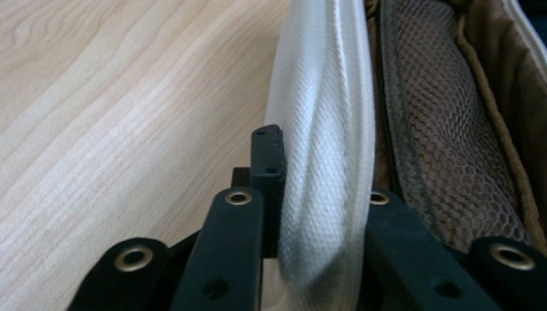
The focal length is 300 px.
In this image, the depth of pixel <242, 11> is roughly 25 cm.
In this image, the depth of pixel <86, 45> is roughly 18 cm.
In this image, the depth of pixel <128, 144> is roughly 16 cm.
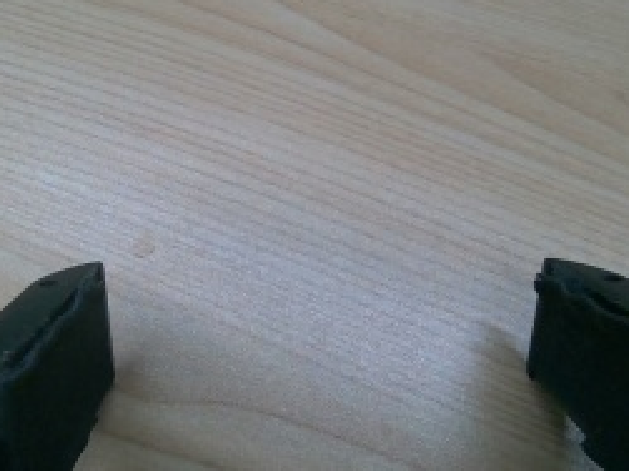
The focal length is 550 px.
In this image, the depth of pixel <21, 3> is roughly 15 cm.
In this image, the depth of pixel <324, 88> is roughly 14 cm.
In this image, the depth of pixel <565, 58> is roughly 15 cm.
